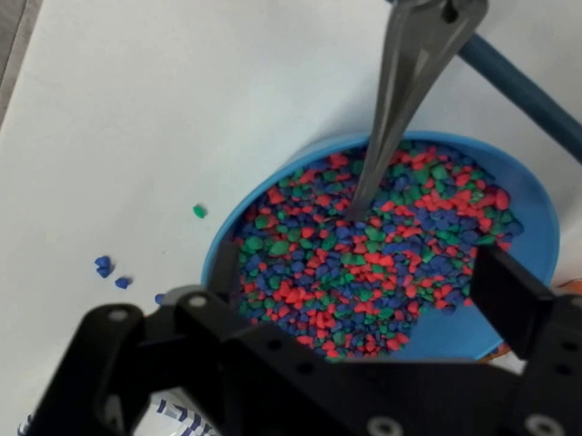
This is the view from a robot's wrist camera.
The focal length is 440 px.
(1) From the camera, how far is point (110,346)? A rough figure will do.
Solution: approx. 9 cm
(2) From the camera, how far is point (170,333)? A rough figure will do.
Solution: approx. 11 cm
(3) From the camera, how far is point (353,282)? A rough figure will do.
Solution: approx. 26 cm
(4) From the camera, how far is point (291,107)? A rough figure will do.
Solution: approx. 23 cm
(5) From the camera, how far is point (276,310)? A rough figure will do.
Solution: approx. 25 cm
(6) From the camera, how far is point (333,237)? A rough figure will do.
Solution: approx. 24 cm
